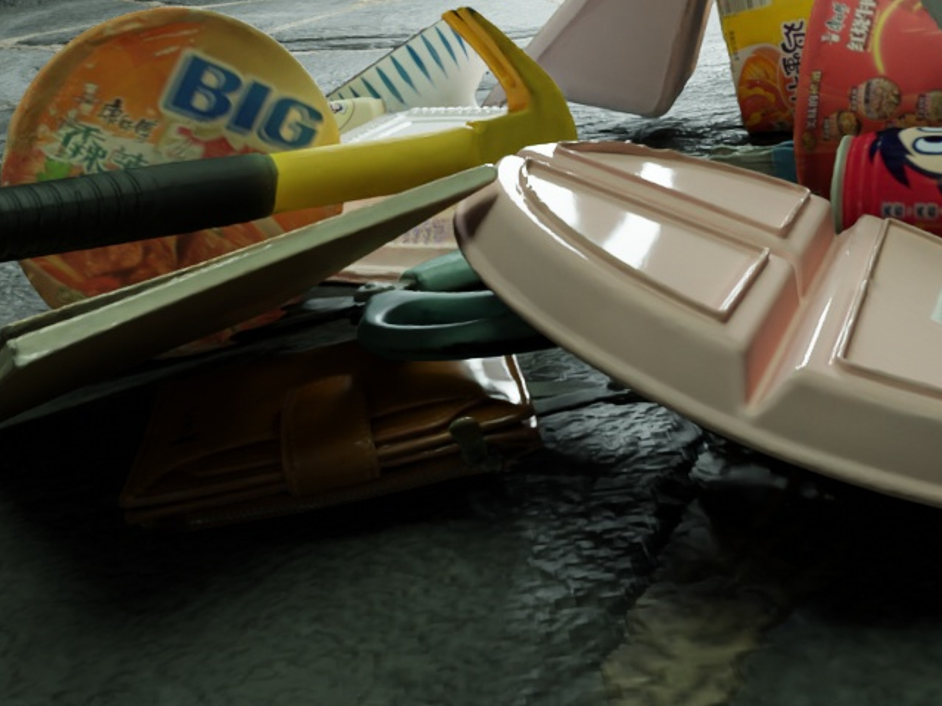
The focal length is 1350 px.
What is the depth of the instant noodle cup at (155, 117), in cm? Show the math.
Edges: (1, 183), (315, 83)
True size ≈ 15.3 cm
Size in the image = √((315 − 1)² + (183 − 83)²) = 330 px
Distance = focal length × true size / size in the image = 1350 × 15.3 / 330 = 62.6 cm
